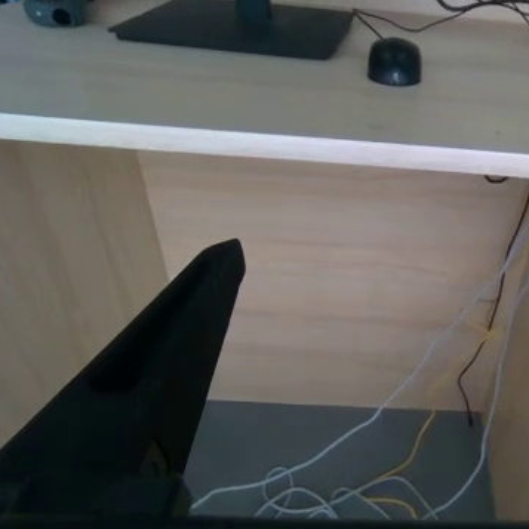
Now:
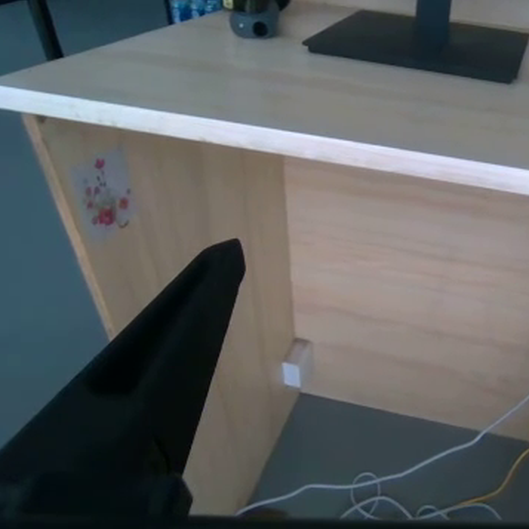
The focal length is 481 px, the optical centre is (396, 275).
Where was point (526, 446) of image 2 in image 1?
[428, 414]
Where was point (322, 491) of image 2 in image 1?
[231, 493]
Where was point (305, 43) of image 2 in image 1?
[113, 30]
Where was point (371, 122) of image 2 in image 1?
[165, 103]
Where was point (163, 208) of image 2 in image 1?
out of view
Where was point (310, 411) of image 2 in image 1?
[212, 415]
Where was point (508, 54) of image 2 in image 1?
[330, 32]
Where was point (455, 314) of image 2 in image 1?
[342, 297]
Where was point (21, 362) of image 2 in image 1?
out of view
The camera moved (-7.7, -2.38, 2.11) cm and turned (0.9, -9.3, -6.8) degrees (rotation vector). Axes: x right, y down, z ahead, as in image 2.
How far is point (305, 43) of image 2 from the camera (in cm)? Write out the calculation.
Same point in image 1: (113, 30)
Lens distortion: small
With the camera's turn undone = (113, 30) rotated by (-0.9, 9.3, 6.8) degrees = (238, 32)
Disparity in x = 238 - 305 = -67 px
Pixels from centre = 238 - 396 = -158 px
Depth = (focal length * move right - pixels from centre * move ahead) / disparity = (481 * (-7.7) - (-158) * 2.11) / (-67) = (-3703.7 - (-333.38)) / (-67) = -3370.32 / (-67) = 50.3 cm
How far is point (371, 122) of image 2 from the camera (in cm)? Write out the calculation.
Same point in image 1: (165, 103)
Lens distortion: small
With the camera's turn undone = (165, 103) rotated by (-0.9, 9.3, 6.8) degrees = (275, 101)
Disparity in x = 275 - 371 = -96 px
Pixels from centre = 275 - 396 = -121 px
Depth = (focal length * move right - pixels from centre * move ahead) / disparity = (481 * (-7.7) - (-121) * 2.11) / (-96) = (-3703.7 - (-255.31)) / (-96) = -3448.39 / (-96) = 35.9 cm
